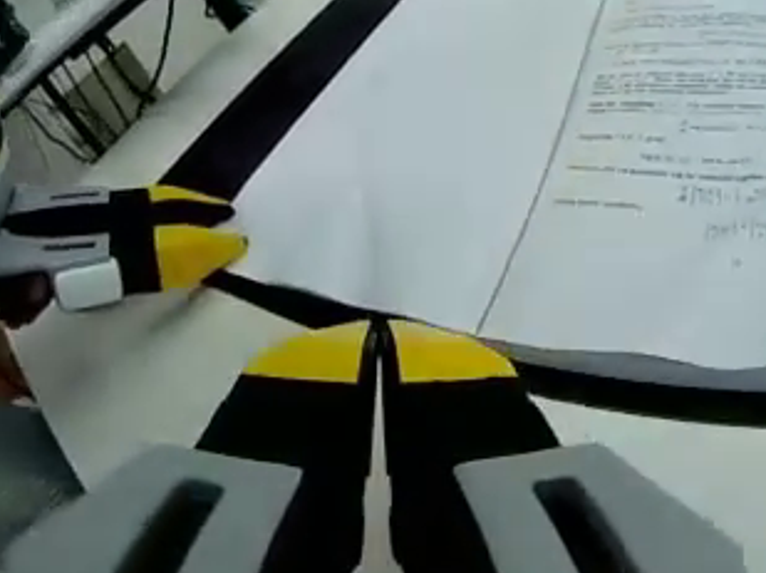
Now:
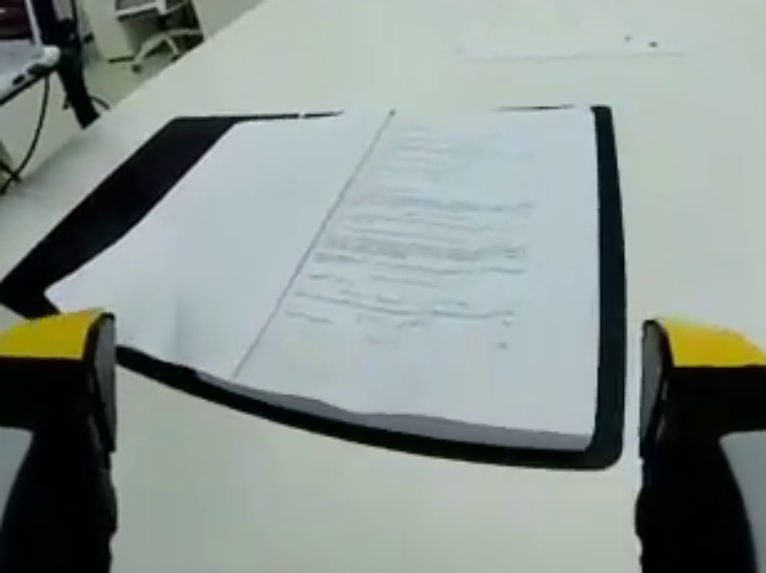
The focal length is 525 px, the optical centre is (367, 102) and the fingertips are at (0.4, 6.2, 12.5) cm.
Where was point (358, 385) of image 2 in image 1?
[714, 316]
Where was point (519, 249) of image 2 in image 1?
out of view
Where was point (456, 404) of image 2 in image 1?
out of view
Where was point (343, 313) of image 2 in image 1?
[655, 190]
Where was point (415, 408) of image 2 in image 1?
out of view
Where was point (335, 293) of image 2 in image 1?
[634, 160]
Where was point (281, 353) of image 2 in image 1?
[569, 272]
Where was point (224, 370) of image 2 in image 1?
[467, 317]
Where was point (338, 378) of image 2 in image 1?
[678, 307]
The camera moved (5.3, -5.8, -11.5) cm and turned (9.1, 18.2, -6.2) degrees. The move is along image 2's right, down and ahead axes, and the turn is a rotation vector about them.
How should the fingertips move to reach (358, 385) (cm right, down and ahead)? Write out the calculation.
In image 1: (714, 316)
Lens distortion: too large to triangulate
Depth by eye ~ 23.4 cm
Right of the camera ~ -0.5 cm
Down from the camera ~ 14.1 cm
Offset = (right, down, depth) - fingertips = (-0.5, 14.1, 23.4) - (0.4, 6.2, 12.5) = (-0.9, 7.9, 10.9) cm
Between the fingers? no
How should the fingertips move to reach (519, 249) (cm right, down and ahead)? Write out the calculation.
In image 1: out of view, so can't triangulate
Depth by eye ~ 29.5 cm
Right of the camera ~ 9.0 cm
Down from the camera ~ 8.7 cm
Offset = (right, down, depth) - fingertips = (9.0, 8.7, 29.5) - (0.4, 6.2, 12.5) = (8.6, 2.5, 17.0) cm
Between the fingers? no
